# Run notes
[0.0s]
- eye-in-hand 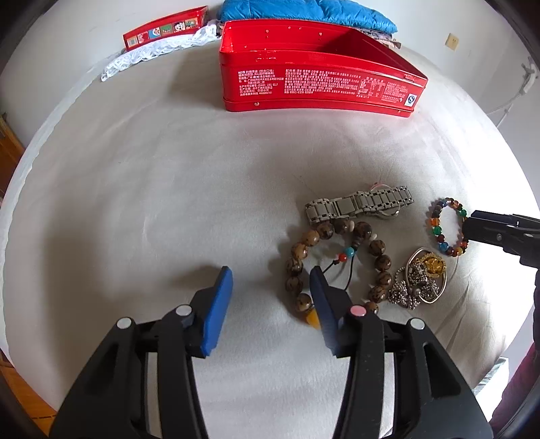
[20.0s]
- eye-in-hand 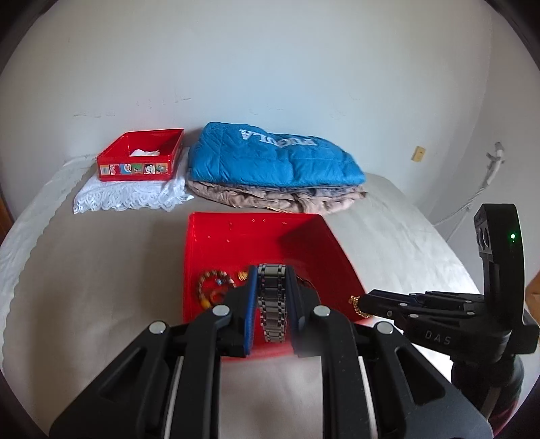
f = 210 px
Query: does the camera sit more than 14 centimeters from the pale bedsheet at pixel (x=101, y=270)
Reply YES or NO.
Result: YES
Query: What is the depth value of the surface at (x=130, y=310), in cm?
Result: 23.4 centimeters, roughly.
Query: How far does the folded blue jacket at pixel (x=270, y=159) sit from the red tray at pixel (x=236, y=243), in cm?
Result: Just about 22.3 centimeters.
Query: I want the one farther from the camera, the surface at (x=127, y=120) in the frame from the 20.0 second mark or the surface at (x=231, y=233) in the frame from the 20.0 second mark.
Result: The more distant is the surface at (x=127, y=120) in the frame from the 20.0 second mark.
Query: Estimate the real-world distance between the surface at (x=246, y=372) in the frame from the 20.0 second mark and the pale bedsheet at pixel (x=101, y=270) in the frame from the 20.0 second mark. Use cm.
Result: My estimate is 28.9 centimeters.
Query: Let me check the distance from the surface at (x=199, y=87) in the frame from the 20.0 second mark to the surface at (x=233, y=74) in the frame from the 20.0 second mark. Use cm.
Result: Roughly 11.5 centimeters.
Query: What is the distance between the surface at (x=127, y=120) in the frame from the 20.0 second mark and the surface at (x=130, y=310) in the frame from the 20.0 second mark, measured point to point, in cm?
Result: 63.8 centimeters or so.
